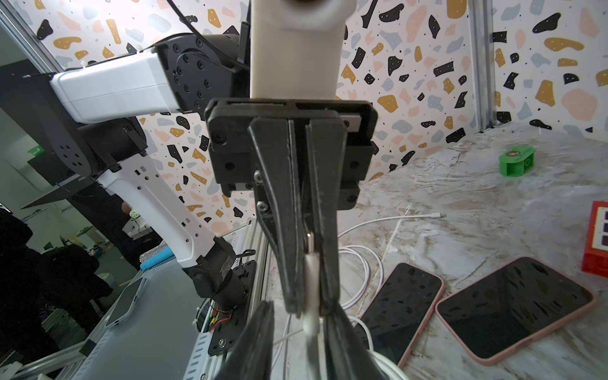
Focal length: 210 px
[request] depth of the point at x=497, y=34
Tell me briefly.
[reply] Somewhere near 516 mm.
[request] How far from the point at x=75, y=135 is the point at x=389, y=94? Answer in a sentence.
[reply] The distance is about 667 mm.
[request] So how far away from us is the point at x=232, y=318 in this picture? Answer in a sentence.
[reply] I'd say 435 mm.
